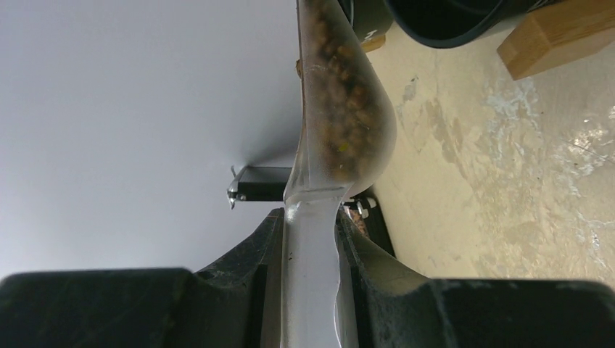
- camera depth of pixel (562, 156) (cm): 16.6
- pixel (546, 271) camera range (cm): 20.7
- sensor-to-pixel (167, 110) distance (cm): 57.3
